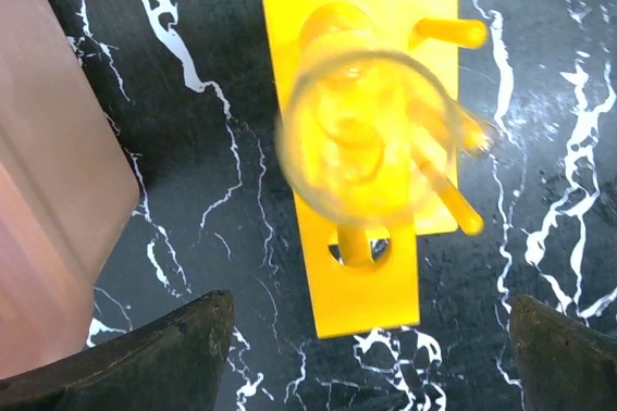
Camera distance of the yellow slotted tube rack at pixel (370, 274)? No need to be exact. -> Around 164mm
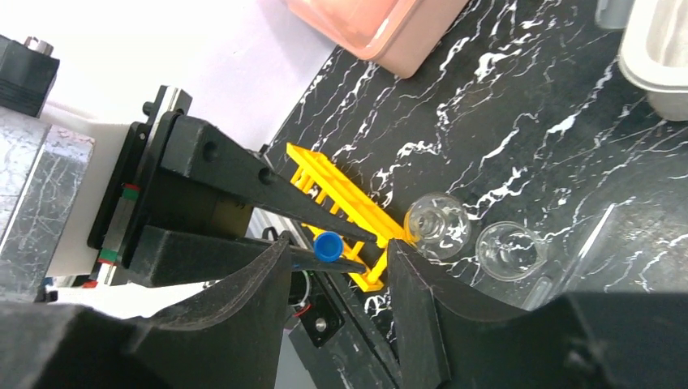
Camera distance of the blue cap? No need to be exact. -> Around 156mm
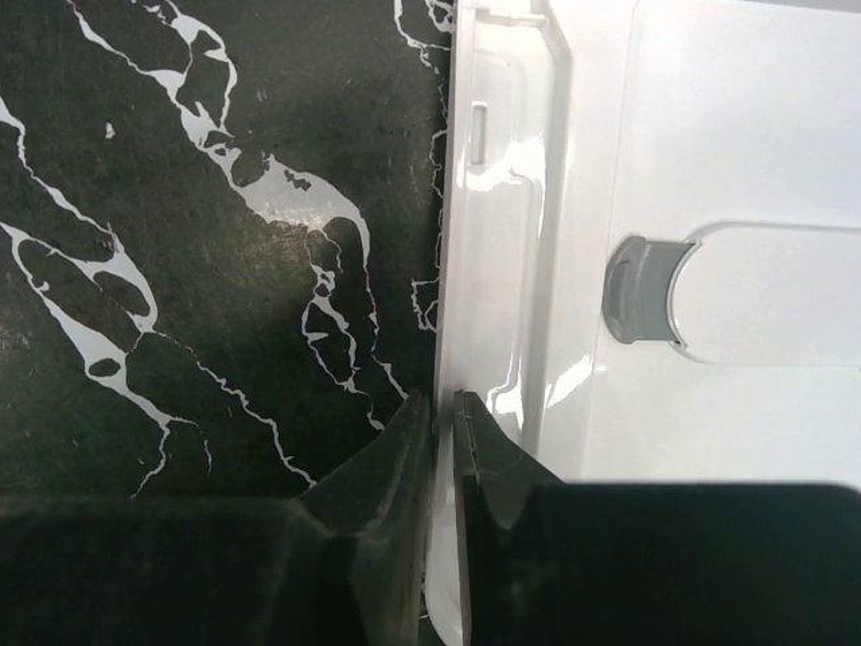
Camera distance of the flat white lid at pixel (793, 269)? No need to be exact. -> Around 160mm
